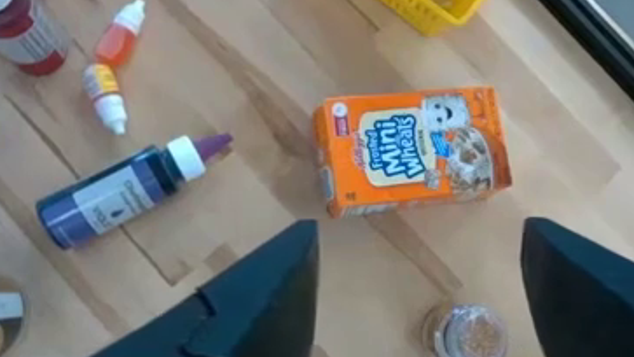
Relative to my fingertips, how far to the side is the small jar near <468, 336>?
42 millimeters right
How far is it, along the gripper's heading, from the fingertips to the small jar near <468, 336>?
180 millimeters
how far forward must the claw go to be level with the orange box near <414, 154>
253 millimeters
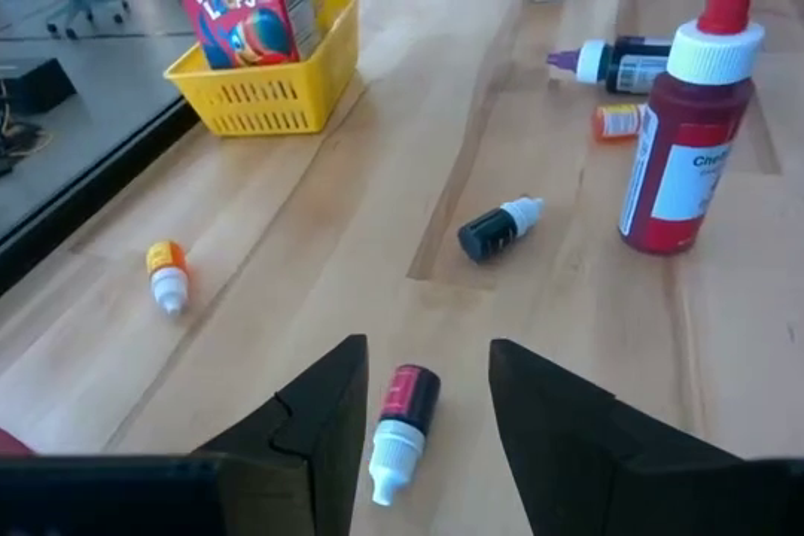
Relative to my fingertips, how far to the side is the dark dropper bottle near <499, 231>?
43 millimeters right
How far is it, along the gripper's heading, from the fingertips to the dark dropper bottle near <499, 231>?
122 millimeters
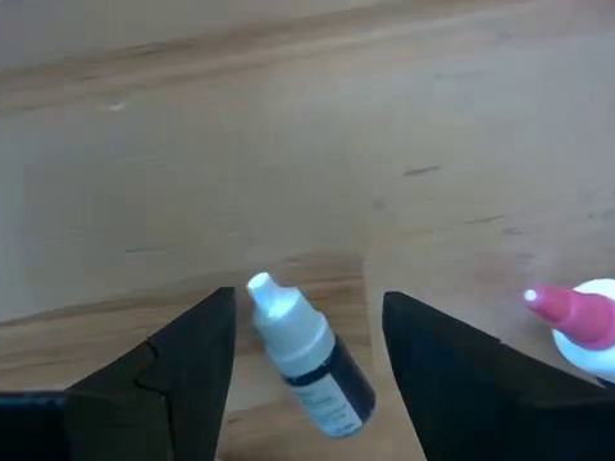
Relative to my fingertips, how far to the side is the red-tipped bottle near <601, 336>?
76 millimeters right
